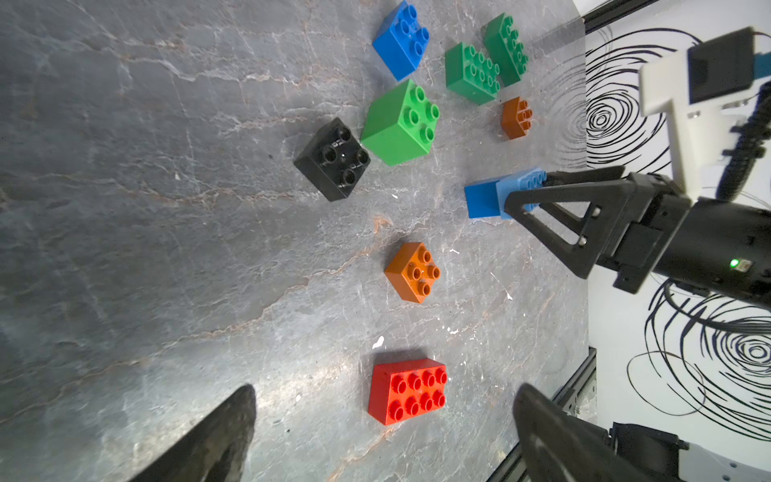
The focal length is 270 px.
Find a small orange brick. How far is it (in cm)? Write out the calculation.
Location: (413, 273)
Edges: (398, 294), (429, 251)
Apparent span = √((429 − 398)² + (294 − 251)²) = 53 px
Real span ≈ 3.8 cm
Depth = focal length × real span / apparent span = 270 × 3.8 / 53 = 19.4 cm
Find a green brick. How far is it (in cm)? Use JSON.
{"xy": [400, 126], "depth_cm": 16.3}
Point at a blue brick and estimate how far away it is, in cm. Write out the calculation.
Location: (400, 42)
Edges: (380, 56), (421, 27)
Apparent span = √((421 − 380)² + (56 − 27)²) = 50 px
Real span ≈ 3.7 cm
Depth = focal length × real span / apparent span = 270 × 3.7 / 50 = 20.0 cm
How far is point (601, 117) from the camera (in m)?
0.640
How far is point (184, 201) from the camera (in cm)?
12.3
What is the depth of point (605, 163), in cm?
63.6
